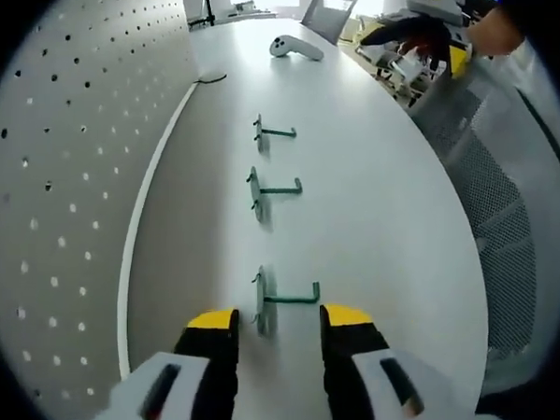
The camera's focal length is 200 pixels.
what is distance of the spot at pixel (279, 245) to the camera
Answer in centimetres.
It's 14.5 cm away.
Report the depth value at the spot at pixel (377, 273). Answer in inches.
It's roughly 5.2 in from the lens.
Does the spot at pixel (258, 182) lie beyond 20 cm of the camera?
No.
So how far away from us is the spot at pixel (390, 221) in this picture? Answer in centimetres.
I'd say 15.3 cm.
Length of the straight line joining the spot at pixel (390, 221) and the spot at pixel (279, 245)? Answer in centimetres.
About 9.9 cm.
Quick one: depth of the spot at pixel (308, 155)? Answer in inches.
The camera is 7.5 in from the spot at pixel (308, 155).
